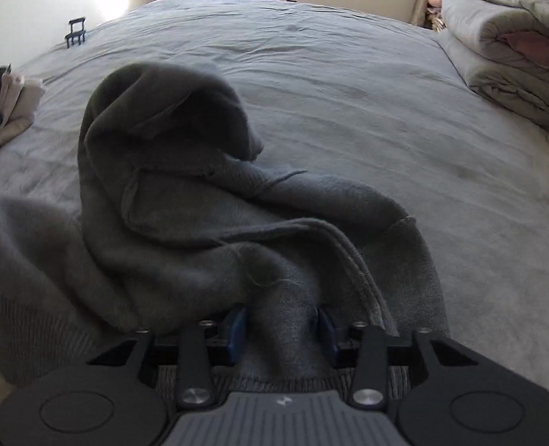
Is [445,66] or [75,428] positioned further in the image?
[445,66]

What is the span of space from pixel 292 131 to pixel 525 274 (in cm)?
27.5

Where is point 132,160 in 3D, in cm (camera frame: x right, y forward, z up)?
(-7.7, 14.3, 3.4)

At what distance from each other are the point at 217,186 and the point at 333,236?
66 mm

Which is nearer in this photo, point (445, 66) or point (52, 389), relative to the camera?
point (52, 389)

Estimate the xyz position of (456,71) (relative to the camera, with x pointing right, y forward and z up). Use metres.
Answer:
(0.473, 0.588, 0.410)

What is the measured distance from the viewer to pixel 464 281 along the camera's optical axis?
7.29 inches

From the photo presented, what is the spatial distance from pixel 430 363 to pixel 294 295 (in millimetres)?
74

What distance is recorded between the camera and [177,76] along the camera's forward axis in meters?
0.128

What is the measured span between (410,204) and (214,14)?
3.364 ft

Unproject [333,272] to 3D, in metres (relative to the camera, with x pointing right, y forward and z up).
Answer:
(0.028, 0.138, -0.023)

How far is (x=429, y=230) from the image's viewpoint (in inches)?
8.51

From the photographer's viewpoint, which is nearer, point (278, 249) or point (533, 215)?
point (278, 249)

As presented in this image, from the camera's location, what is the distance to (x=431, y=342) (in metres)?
0.074

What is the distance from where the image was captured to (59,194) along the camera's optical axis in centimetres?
23.7

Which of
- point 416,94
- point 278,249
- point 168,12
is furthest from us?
point 168,12

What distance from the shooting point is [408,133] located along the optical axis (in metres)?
0.317

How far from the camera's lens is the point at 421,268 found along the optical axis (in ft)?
0.456

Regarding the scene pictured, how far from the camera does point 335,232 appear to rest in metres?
0.137

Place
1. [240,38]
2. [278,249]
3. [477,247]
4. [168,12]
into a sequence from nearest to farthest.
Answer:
[278,249], [477,247], [240,38], [168,12]

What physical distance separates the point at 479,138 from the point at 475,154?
59 millimetres

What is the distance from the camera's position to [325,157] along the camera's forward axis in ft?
0.880

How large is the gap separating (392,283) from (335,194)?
0.182 ft
